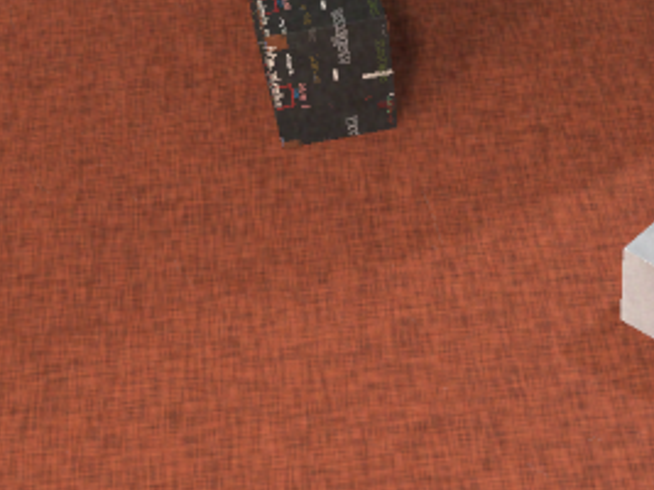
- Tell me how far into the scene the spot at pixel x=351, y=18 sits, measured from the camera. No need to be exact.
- Its depth is about 940 mm.
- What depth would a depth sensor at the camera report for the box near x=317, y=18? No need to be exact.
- It's 943 mm away.
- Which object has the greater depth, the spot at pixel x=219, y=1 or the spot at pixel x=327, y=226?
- The spot at pixel x=219, y=1 is deeper.
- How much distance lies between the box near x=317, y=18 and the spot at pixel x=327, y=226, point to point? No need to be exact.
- approx 115 mm
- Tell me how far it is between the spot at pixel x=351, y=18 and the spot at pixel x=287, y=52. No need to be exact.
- That's roughly 40 mm.
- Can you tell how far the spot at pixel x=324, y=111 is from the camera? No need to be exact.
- About 975 mm from the camera.
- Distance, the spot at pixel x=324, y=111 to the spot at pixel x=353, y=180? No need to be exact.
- Somewhere around 44 mm.
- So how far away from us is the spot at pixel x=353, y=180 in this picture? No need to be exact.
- It's 964 mm away.
